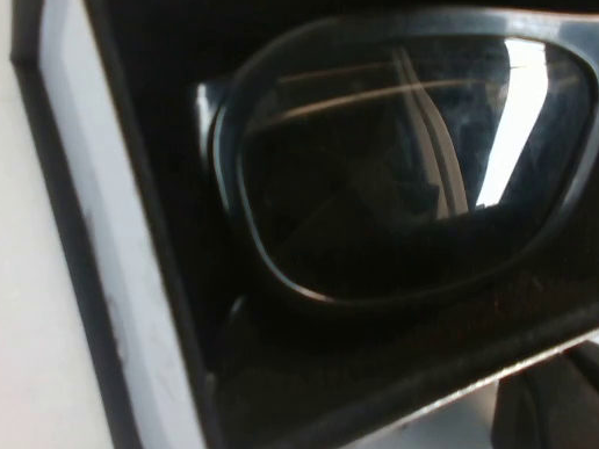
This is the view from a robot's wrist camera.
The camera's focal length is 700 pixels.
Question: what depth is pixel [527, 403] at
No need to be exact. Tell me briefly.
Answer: Roughly 0.10 m.

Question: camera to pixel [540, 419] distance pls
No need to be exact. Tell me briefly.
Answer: 0.09 m, roughly.

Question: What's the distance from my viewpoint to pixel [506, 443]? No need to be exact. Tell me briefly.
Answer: Depth: 0.11 m.

